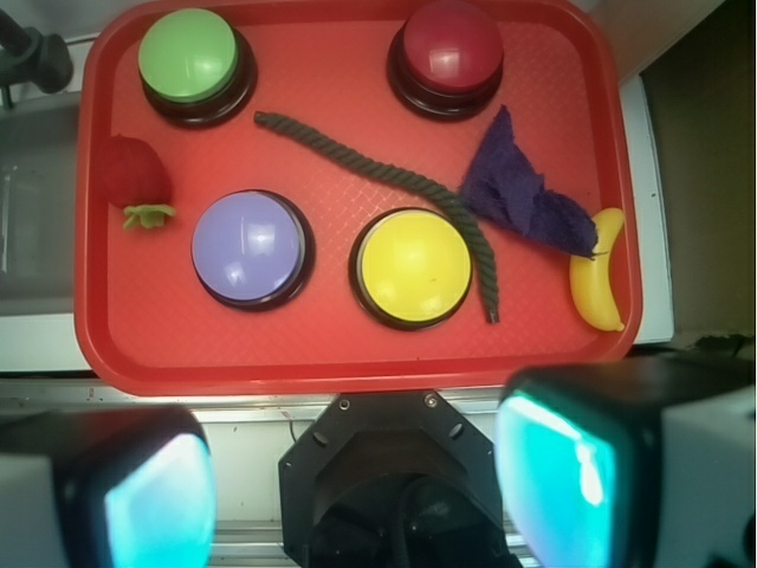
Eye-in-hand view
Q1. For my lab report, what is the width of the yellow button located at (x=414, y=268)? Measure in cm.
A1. Best guess: 8.0 cm.

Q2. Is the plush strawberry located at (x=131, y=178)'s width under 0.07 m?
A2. Yes

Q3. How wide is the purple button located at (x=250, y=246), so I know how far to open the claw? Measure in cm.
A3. I'd estimate 8.0 cm.

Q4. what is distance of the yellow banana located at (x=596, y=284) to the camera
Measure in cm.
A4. Looks like 27.2 cm.

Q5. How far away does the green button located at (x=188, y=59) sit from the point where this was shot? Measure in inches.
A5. The camera is 10.4 in from the green button located at (x=188, y=59).

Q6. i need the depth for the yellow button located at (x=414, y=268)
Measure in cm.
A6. Estimated at 25.3 cm.

